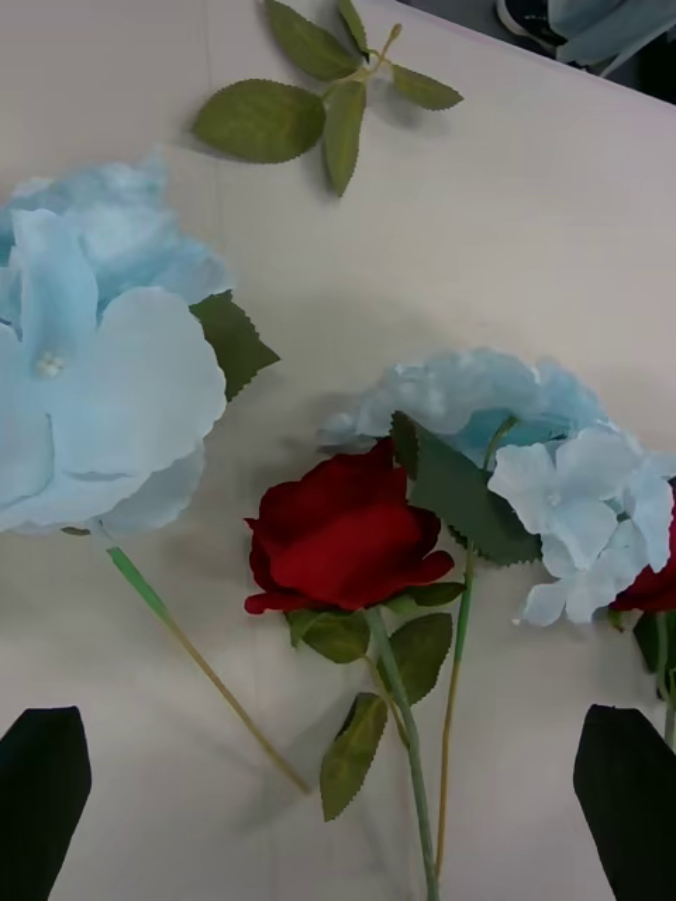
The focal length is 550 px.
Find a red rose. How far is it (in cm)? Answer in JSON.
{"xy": [345, 530], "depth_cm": 20.8}
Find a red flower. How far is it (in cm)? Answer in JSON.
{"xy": [651, 593], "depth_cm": 31.8}
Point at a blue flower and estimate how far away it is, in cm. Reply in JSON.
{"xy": [597, 511], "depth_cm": 22.4}
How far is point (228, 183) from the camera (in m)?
0.272
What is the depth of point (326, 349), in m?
0.289
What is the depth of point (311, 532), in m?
0.207
